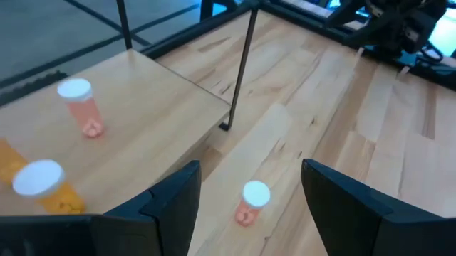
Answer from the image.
(1) Move the end effector until it points at the orange bottle at (43,186) — how far in each direction, sideways and vertical?
(a) left 0.131 m, up 0.029 m
(b) left 0.131 m, down 0.029 m
(c) right 0.131 m, down 0.029 m
(d) right 0.131 m, up 0.029 m
Solution: (b) left 0.131 m, down 0.029 m
(2) Ignoring left-right and up-down, how far ahead of the fingers along the tool axis is the orange bottle at (43,186)?
(a) 0.029 m
(b) 0.015 m
Solution: (a) 0.029 m
